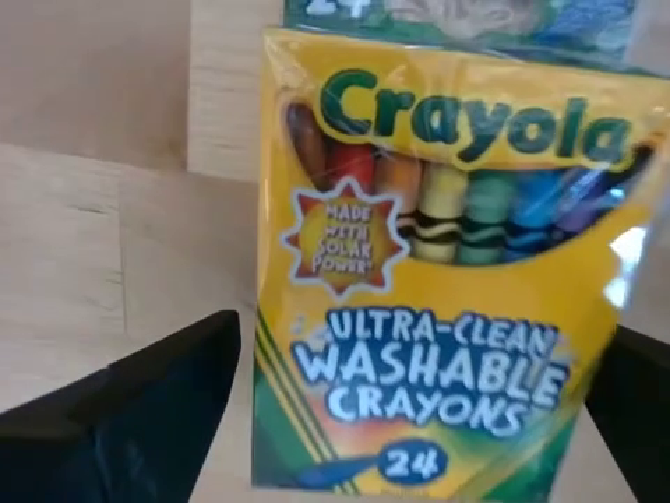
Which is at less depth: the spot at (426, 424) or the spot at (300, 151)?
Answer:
The spot at (300, 151).
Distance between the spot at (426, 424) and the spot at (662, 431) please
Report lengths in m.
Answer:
~0.043 meters.
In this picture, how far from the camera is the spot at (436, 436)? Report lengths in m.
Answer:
~0.094 meters.
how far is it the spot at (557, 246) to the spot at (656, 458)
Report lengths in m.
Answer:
~0.043 meters.
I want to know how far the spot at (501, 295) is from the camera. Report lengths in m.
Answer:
~0.080 meters.
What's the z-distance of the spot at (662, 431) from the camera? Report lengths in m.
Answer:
~0.075 meters.
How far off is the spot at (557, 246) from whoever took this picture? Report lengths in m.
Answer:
~0.076 meters.
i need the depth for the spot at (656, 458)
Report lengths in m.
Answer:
~0.076 meters.
